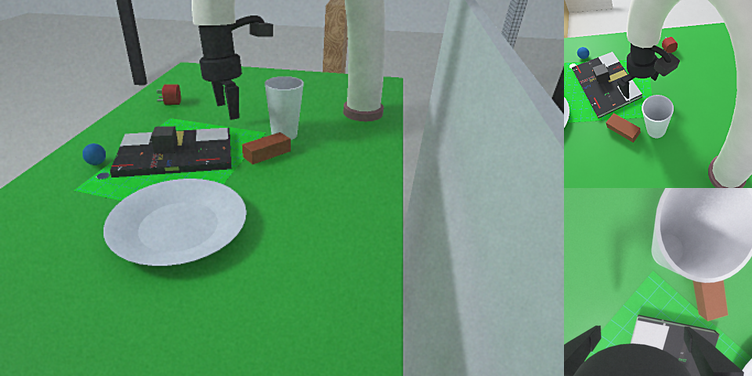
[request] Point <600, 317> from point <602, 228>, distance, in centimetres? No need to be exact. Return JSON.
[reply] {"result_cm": 14}
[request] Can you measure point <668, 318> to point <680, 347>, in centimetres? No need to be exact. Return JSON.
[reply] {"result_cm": 5}
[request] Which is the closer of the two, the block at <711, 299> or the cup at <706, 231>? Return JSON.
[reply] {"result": "cup"}
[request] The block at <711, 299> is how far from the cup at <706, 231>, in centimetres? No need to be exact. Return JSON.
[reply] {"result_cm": 10}
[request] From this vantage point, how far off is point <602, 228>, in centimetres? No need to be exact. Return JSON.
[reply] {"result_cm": 17}
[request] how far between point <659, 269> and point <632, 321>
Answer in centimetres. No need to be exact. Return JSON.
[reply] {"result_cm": 10}
